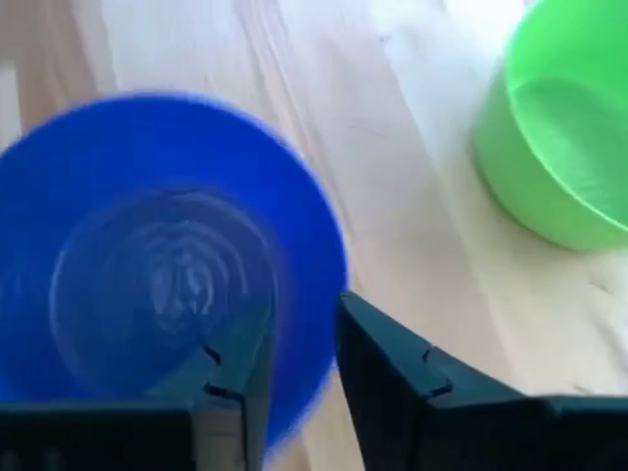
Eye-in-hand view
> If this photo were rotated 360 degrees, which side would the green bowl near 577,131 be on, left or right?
right
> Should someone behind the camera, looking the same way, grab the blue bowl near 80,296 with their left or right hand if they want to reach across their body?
right
